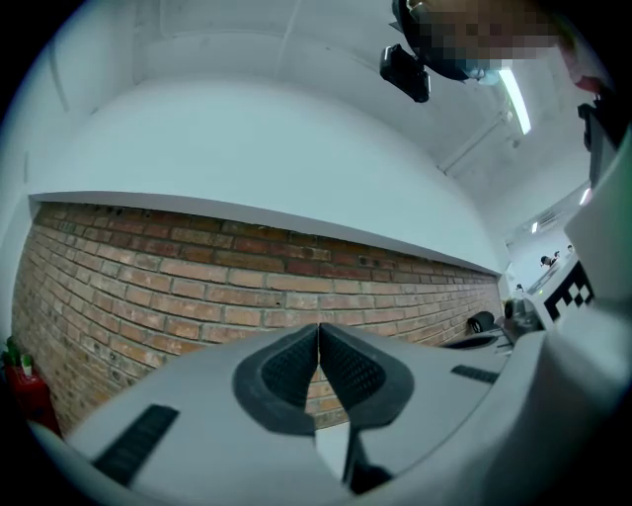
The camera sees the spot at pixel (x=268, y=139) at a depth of 19.7 inches.
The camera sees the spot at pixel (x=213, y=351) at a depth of 2.4 inches.
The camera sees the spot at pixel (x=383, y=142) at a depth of 37.8 inches.
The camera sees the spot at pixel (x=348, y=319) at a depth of 19.5 inches.
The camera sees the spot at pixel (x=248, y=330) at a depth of 14.9 inches.
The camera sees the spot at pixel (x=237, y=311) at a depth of 15.3 inches.
